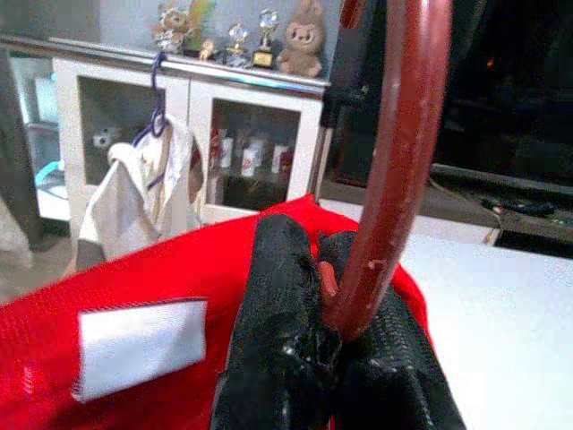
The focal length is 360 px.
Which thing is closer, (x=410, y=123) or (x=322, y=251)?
(x=410, y=123)

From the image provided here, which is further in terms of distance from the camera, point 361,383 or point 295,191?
point 295,191

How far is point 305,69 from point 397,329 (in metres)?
1.10

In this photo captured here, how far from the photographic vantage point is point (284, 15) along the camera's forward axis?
1.04 metres

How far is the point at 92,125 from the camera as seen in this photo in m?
0.97

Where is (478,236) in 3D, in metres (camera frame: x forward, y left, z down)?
(0.994, -0.544, 0.072)

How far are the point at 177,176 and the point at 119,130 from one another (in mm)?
552

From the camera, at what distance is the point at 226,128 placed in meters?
0.97

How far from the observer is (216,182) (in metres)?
1.01

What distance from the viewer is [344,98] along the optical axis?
1.528ft

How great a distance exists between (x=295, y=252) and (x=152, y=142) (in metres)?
0.53

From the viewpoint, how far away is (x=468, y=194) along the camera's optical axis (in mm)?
1075

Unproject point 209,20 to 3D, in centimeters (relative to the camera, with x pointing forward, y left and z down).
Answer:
(106.3, 22.4, -56.9)

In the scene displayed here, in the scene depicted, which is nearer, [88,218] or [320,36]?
[88,218]

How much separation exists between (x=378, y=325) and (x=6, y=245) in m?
0.79

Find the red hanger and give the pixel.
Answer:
[394,152]

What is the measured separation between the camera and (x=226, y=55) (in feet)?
2.98

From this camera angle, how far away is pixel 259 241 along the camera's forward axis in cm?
8.2
